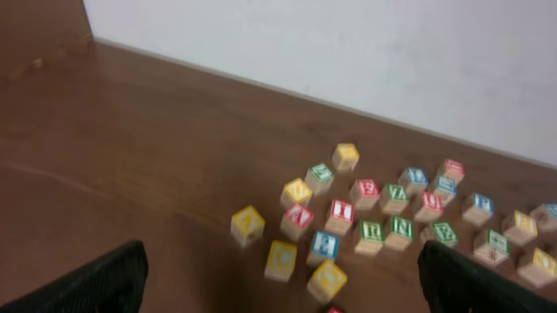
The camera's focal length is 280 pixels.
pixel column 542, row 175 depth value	56.3 cm.
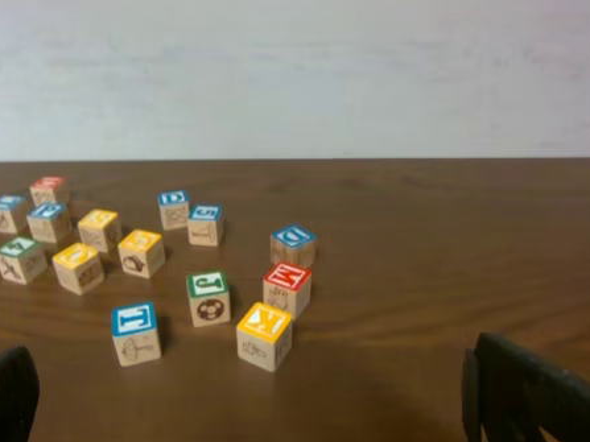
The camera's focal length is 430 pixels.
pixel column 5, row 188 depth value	52.4 cm.
